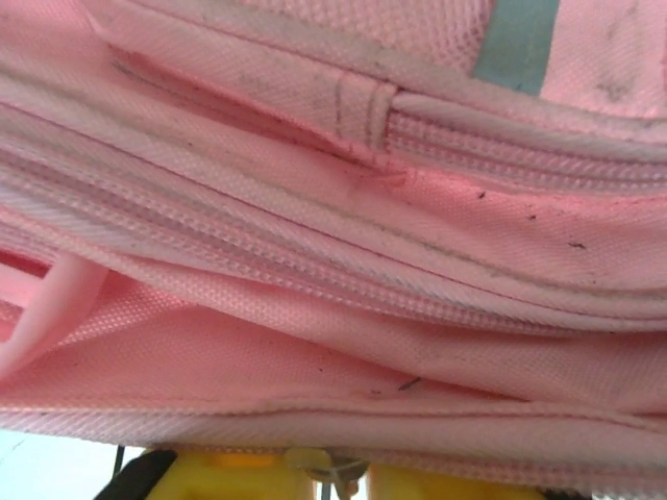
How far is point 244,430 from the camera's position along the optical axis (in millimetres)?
59

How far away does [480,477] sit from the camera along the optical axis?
0.189ft

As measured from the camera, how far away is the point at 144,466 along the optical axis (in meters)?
0.060

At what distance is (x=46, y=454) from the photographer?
0.198 m

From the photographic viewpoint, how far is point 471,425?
56 mm

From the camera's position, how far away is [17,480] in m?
0.198

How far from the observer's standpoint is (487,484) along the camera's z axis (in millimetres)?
57

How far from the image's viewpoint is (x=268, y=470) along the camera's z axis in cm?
5.9

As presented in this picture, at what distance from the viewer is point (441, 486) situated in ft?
0.185
